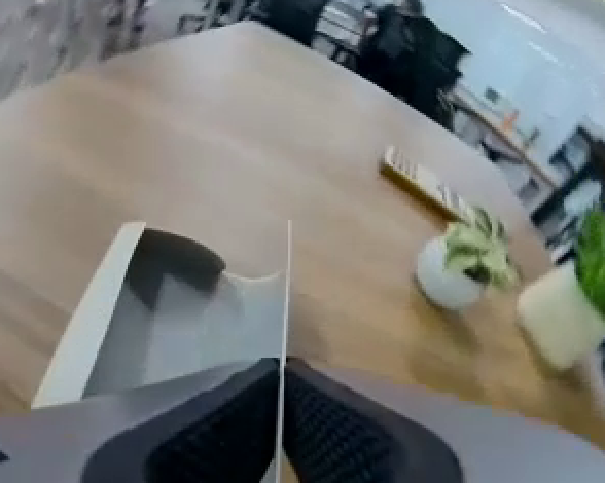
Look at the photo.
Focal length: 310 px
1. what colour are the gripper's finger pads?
they're black.
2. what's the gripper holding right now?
the thin edge of a white holder
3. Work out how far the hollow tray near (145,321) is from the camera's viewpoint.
137 mm.
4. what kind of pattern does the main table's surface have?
it has a light wood grain pattern.
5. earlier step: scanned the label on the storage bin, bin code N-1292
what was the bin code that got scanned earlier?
N-1292
